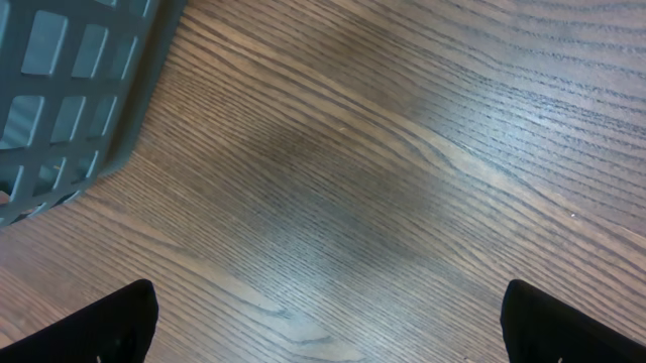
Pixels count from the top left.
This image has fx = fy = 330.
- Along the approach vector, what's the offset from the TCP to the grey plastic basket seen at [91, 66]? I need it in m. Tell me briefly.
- Around 0.116 m forward.
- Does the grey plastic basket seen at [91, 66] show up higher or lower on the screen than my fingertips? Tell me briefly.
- The grey plastic basket seen at [91, 66] is higher in the picture.
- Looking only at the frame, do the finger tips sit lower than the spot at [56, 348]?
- No.
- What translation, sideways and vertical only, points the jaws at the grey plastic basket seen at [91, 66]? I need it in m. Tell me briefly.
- Correction is 0.127 m to the left and 0.051 m up.
